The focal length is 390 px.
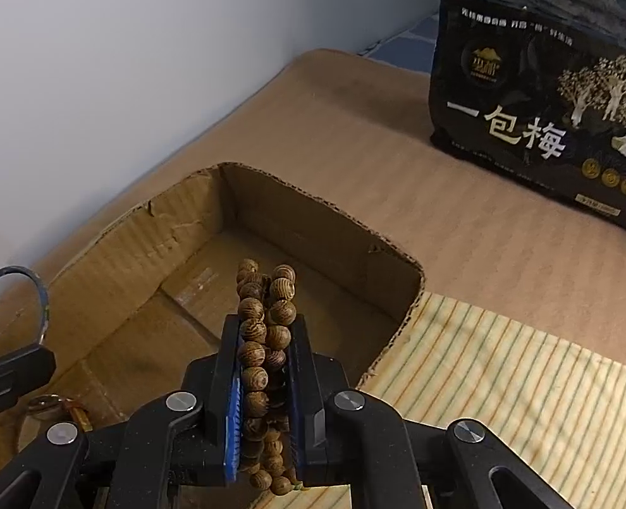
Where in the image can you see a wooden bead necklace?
(263,349)

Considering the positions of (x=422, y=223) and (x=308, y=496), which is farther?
(x=422, y=223)

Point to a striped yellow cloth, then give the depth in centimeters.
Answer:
(557, 406), 19.0 centimeters

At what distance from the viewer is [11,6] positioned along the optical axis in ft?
0.615

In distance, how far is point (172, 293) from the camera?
10.03 inches

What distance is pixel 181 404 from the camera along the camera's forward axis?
0.075 metres

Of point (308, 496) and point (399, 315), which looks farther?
point (399, 315)

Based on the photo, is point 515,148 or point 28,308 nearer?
point 28,308

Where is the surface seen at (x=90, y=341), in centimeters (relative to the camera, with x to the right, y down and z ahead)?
(-15.0, 6.3, 23.1)

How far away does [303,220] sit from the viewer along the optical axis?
0.237m

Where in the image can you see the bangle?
[43,304]

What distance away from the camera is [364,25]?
544 mm

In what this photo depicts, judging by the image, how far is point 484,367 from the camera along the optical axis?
21.5cm

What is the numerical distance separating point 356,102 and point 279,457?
1.263 feet

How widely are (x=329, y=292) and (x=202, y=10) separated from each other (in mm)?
310

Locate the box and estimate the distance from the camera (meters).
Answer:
(336,242), 0.227 meters

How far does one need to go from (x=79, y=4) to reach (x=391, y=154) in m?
0.312

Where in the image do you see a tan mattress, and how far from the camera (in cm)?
(367, 134), 37.0 cm

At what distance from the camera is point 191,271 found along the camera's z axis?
10.44 inches

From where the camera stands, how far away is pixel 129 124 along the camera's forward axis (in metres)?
0.334

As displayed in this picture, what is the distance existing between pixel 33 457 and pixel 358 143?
356 mm

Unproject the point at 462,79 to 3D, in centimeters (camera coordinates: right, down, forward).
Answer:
(13.0, -14.3, 28.6)
